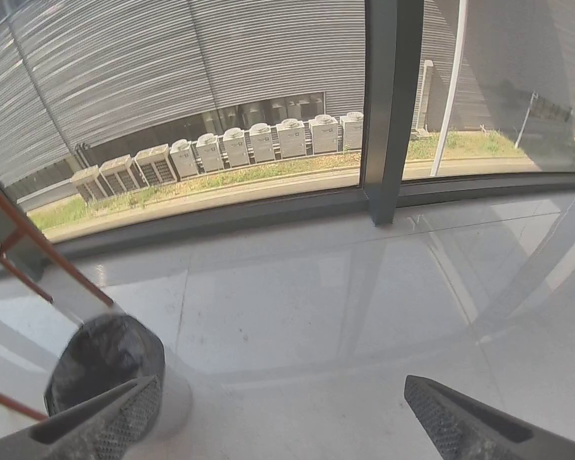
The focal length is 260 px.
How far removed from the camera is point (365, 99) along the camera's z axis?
0.739 m

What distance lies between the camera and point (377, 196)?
0.828 meters

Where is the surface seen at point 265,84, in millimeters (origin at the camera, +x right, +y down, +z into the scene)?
(-61, -417, 698)

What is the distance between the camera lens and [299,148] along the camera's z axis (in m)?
0.844

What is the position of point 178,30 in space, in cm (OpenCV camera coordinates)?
(-28.1, -53.1, 56.0)

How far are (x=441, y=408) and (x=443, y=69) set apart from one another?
0.953 metres

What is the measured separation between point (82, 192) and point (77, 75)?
1.438ft

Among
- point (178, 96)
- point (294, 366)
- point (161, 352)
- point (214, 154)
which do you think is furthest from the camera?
point (214, 154)

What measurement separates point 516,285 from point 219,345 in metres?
0.910

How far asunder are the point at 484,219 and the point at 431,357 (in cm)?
62.2

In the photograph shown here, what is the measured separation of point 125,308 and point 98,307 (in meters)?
0.122

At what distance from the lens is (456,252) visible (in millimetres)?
758

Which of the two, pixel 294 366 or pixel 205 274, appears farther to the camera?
pixel 205 274

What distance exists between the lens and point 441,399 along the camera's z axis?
0.201 feet

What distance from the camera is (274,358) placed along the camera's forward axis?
23.18 inches

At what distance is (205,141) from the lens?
78.8cm

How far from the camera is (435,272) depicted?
28.11 inches

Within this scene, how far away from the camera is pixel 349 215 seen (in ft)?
3.041

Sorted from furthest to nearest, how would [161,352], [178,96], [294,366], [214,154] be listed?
[214,154] → [178,96] → [294,366] → [161,352]

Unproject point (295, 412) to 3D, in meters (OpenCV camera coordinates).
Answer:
(0.018, 0.401, 0.490)

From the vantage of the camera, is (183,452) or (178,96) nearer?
(183,452)

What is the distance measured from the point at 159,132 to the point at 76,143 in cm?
30.8
